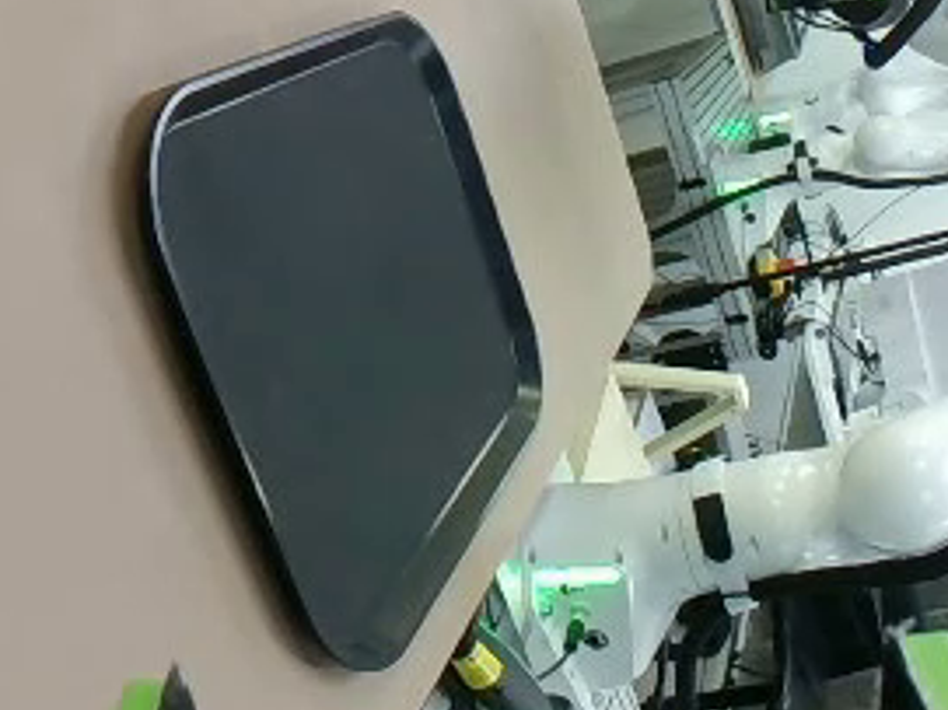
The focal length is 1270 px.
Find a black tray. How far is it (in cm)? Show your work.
Location: (334, 260)
Opposite edges: (264, 56), (441, 587)
Size in pixels = √((441 − 264)² + (587 − 56)²) = 560 px
True size ≈ 26.6 cm
Depth = focal length × true size / size in pixels = 1270 × 26.6 / 560 = 60.3 cm
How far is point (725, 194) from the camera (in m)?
2.469
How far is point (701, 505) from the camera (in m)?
1.048
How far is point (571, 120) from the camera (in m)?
1.031
